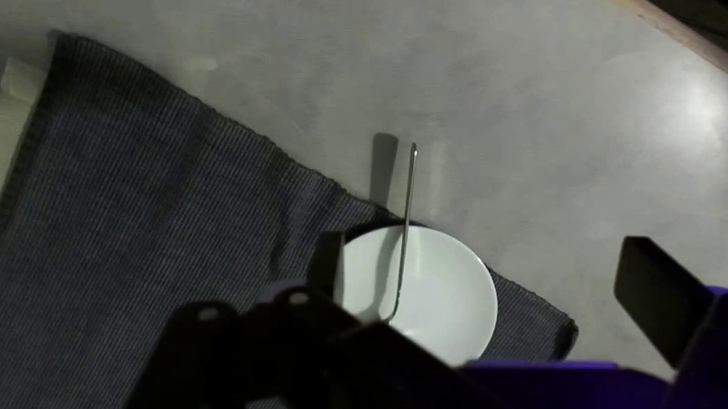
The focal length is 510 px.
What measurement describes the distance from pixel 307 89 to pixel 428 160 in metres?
0.096

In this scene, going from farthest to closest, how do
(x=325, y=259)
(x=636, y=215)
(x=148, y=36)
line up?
(x=636, y=215) > (x=148, y=36) > (x=325, y=259)

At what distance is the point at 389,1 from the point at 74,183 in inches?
9.67

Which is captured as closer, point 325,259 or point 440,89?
point 325,259

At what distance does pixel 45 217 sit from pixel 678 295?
0.386m

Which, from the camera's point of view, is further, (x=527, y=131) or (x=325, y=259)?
(x=527, y=131)

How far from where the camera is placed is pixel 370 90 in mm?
336

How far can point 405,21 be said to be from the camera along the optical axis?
320 millimetres

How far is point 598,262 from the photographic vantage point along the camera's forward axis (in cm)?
38.0

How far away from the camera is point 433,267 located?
369 mm

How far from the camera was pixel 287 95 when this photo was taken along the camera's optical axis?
33.9 cm

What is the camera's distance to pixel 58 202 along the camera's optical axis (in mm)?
362

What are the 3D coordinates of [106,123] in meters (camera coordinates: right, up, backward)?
(-0.169, 0.054, -0.344)

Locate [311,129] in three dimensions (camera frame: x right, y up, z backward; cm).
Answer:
(-3.6, 5.1, -34.6)

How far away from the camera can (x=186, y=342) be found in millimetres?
100

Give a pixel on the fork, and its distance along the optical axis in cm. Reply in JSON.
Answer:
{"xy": [406, 220], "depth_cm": 35.0}

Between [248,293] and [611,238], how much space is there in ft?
0.905

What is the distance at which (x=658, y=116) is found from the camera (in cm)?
33.8
